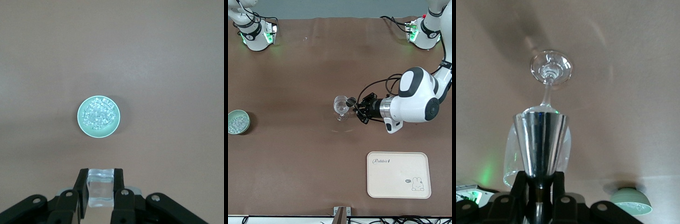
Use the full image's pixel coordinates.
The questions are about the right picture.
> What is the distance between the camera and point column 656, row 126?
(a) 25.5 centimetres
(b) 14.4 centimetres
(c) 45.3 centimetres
(c)
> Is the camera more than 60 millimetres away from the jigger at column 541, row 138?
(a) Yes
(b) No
(a)
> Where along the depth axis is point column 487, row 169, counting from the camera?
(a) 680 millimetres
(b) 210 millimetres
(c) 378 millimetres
(a)
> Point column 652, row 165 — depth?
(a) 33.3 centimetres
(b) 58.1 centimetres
(b)
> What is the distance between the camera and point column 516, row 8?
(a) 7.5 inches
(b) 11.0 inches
(b)
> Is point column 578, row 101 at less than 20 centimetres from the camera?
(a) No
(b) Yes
(a)
